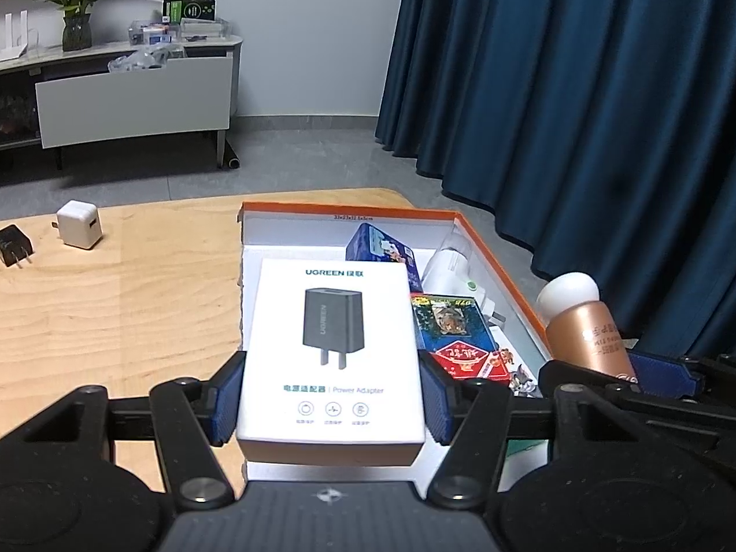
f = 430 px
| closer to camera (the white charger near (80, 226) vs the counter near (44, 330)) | the counter |
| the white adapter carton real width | 56 millimeters |
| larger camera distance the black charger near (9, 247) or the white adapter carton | the black charger |
